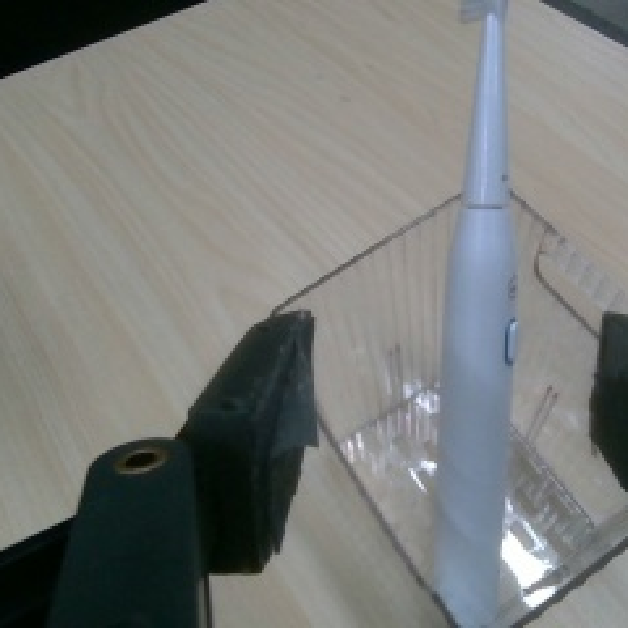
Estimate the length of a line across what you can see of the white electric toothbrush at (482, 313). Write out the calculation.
Real size ≈ 2.2 cm
Opposite edges: (446, 312), (514, 315)
Apparent size = √((514 − 446)² + (315 − 312)²) = 68 px
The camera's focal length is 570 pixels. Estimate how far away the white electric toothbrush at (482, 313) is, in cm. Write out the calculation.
Depth = focal length × real size ÷ apparent size = 570 × 2.2 ÷ 68 = 18.4 cm
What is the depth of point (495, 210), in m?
0.175
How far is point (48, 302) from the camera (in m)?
0.308
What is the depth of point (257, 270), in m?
0.318
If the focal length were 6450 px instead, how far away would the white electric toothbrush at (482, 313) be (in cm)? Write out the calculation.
Depth = focal length × real size ÷ apparent size = 6450 × 2.2 ÷ 68 = 208.7 cm
